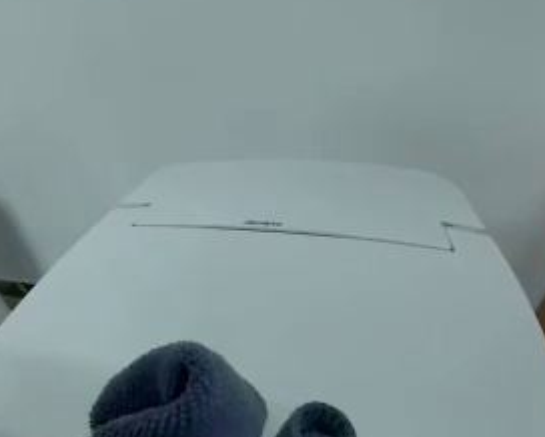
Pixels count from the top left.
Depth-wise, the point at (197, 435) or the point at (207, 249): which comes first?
Looking at the point at (197, 435) and the point at (207, 249), what sits nearer the lens is the point at (197, 435).
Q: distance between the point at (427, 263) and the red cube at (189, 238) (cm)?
This photo doesn't show any red cube.
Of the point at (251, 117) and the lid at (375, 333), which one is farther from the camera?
Comparing the lid at (375, 333) with the point at (251, 117), the object at greater depth is the point at (251, 117).
